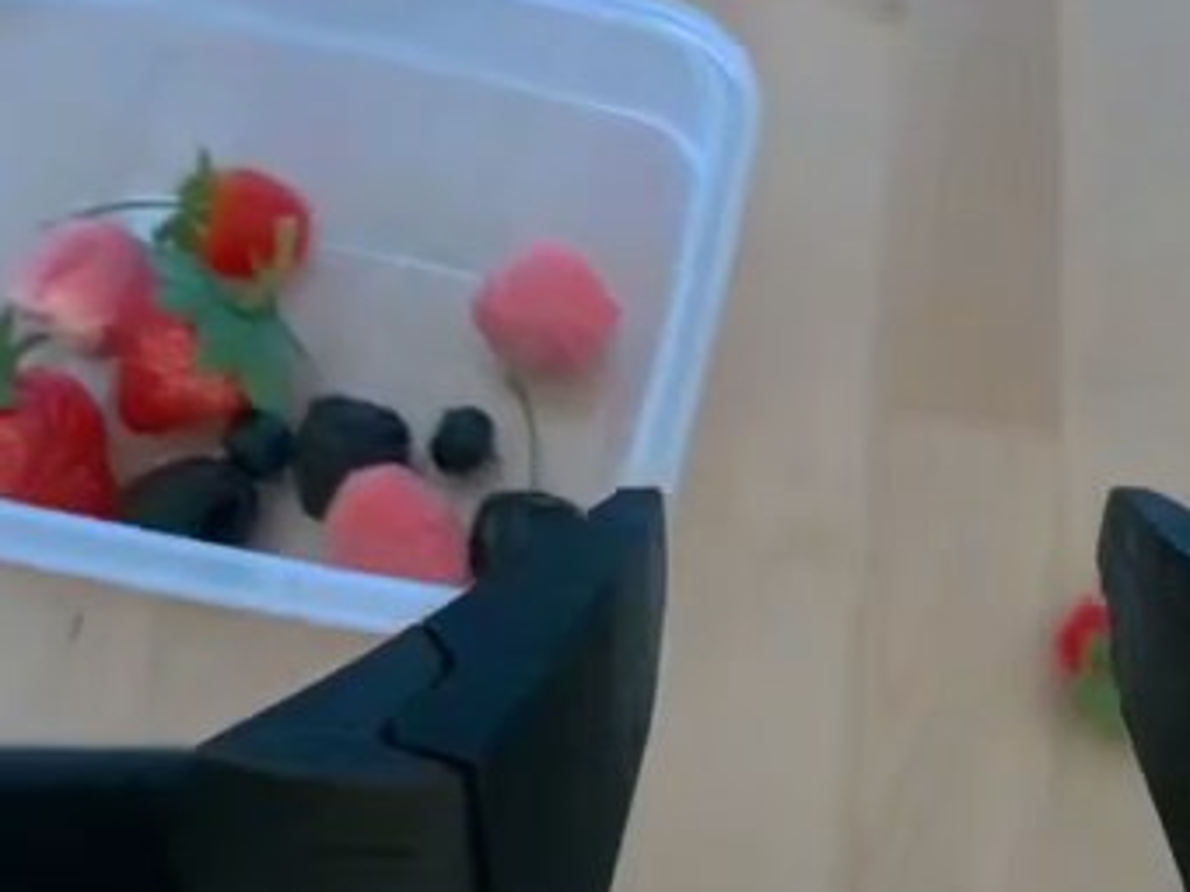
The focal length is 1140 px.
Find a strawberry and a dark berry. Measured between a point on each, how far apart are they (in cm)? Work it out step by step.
Strawberry: at (5, 428), depth ≈ 22.1 cm
Dark berry: at (355, 432), depth ≈ 23.7 cm
Offset across the image ≈ 6.3 cm
Depth offset = 23.7 − 22.1 = 1.6 cm
Distance = √(offset across the image² + depth offset²) = √(6.3² + 1.6²) = 6.5 cm
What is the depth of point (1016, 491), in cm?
27.0
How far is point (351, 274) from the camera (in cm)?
27.2
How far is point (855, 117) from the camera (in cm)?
31.3
